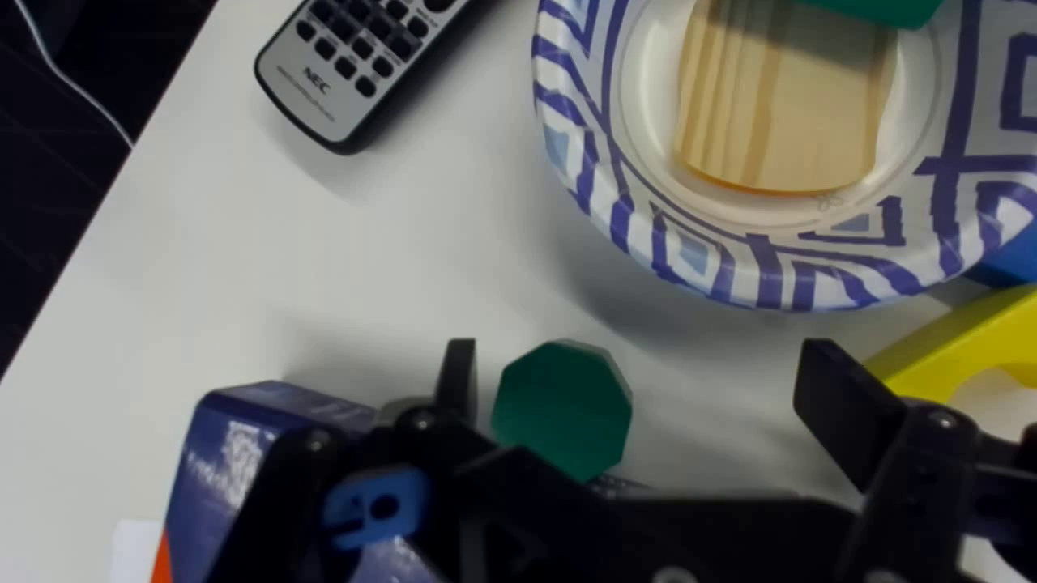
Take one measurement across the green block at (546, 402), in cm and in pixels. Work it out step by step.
Actual size ≈ 3.9 cm
Endpoints: (497, 389), (630, 425)
Size in pixels = √((630 - 497)² + (425 - 389)²) = 138 px
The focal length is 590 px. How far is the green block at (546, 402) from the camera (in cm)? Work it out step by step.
Distance = focal length · actual size / size in pixels = 590 · 3.9 / 138 = 16.7 cm
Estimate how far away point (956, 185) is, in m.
0.17
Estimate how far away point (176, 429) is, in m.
0.23
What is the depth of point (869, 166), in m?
0.19
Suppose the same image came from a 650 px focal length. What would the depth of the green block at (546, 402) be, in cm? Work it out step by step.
Distance = focal length · actual size / size in pixels = 650 · 3.9 / 138 = 18.4 cm
